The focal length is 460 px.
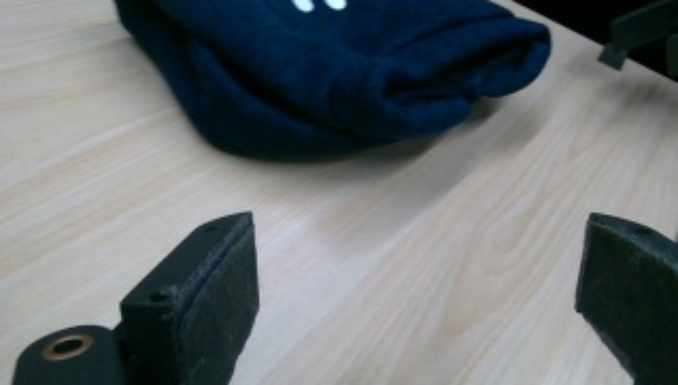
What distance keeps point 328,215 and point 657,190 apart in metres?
0.198

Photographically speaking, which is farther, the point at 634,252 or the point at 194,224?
the point at 194,224

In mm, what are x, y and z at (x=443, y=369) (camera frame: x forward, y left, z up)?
(152, -35, -60)

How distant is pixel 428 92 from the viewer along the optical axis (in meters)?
0.214

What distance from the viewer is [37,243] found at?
0.161m

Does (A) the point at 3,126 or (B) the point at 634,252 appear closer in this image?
(B) the point at 634,252

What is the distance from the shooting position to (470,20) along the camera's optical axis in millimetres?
259

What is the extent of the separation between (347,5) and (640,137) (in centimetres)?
21.0

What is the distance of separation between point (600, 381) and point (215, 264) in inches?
6.02

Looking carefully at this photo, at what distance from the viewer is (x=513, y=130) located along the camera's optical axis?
0.875 ft

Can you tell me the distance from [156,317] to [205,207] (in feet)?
0.407

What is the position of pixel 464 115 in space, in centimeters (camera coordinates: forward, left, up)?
(21.3, -5.9, 3.6)

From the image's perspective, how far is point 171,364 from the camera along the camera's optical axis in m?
0.065

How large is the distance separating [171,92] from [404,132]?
0.118 m

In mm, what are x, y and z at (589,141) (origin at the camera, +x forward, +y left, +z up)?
(275, -156, 32)

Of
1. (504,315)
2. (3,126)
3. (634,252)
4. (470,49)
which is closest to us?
(634,252)

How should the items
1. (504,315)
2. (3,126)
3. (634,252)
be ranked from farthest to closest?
(3,126) > (504,315) > (634,252)

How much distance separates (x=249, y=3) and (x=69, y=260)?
0.129 metres

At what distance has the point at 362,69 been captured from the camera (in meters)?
0.186

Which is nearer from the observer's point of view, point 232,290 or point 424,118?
point 232,290

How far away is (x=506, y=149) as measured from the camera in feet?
0.827

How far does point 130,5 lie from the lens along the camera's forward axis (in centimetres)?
22.9

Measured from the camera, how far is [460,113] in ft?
0.690
